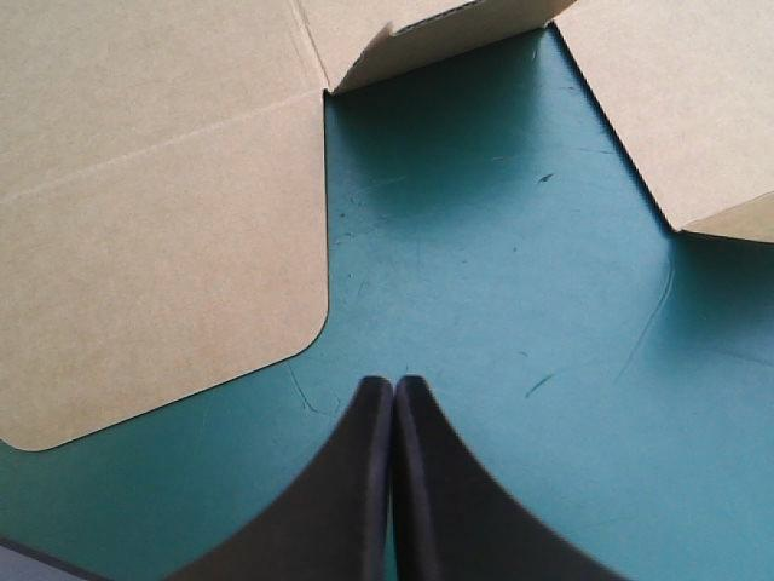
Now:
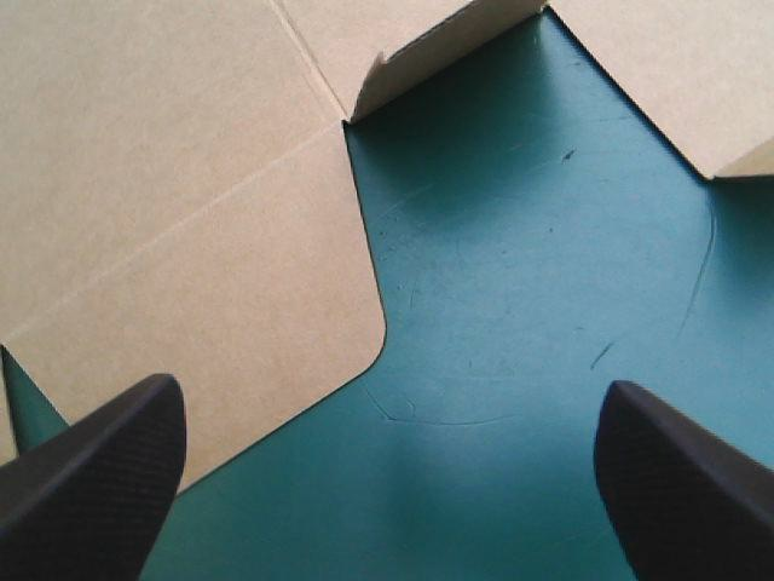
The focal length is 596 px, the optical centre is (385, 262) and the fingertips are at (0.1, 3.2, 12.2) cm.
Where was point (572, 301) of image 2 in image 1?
[521, 325]
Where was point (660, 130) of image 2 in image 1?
[639, 172]
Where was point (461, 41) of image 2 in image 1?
[467, 35]
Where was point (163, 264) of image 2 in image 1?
[96, 197]
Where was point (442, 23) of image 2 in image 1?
[459, 8]
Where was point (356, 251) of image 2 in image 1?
[312, 228]
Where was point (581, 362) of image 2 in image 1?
[517, 388]
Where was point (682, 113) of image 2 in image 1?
[662, 160]
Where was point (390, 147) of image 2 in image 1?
[368, 128]
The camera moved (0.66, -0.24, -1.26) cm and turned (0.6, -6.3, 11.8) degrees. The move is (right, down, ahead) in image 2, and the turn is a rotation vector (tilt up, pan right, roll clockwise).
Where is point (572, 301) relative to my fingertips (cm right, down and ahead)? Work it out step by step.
In image 1: (521, 325)
Lens distortion: small
Without the rotation = (521, 325) rotated by (-0.6, 6.3, -11.8) degrees = (603, 296)
Parallax in x = 603 - 572 = 31 px
Pixels from centre = 603 - 385 = 218 px
Depth = (focal length · move right - pixels from centre · move ahead) / parallax = (596 · 0.66 - 218 · (-1.26)) / 31 = (393.36 - (-274.68)) / 31 = 668.04 / 31 = 21.5 cm
Right of the camera = (x - centre x) · depth / focal length = (572 - 385) · 21.5 / 596 = 6.7 cm
Down from the camera = (y - centre y) · depth / focal length = (301 - 262) · 21.5 / 596 = 1.4 cm
Offset = (right, down, depth) - fingertips = (6.7, 1.4, 21.5) - (0.1, 3.2, 12.2) = (6.6, -1.8, 9.3) cm
Between the fingers? no
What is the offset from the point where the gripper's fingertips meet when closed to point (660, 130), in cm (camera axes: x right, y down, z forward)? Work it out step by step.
In image 1: (639, 172)
Lens distortion: small
Without the rotation = (639, 172) rotated by (-0.6, 6.3, -11.8) degrees = (694, 114)
Parallax in x = 694 - 660 = 34 px
Pixels from centre = 694 - 385 = 309 px
Depth = (focal length · move right - pixels from centre · move ahead) / parallax = (596 · 0.66 - 309 · (-1.26)) / 34 = (393.36 - (-389.34)) / 34 = 782.7 / 34 = 23.0 cm
Right of the camera = (x - centre x) · depth / focal length = (660 - 385) · 23.0 / 596 = 10.6 cm
Down from the camera = (y - centre y) · depth / focal length = (130 - 262) · 23.0 / 596 = -5.1 cm
Offset = (right, down, depth) - fingertips = (10.6, -5.1, 23.0) - (0.1, 3.2, 12.2) = (10.5, -8.3, 10.8) cm
Between the fingers? no
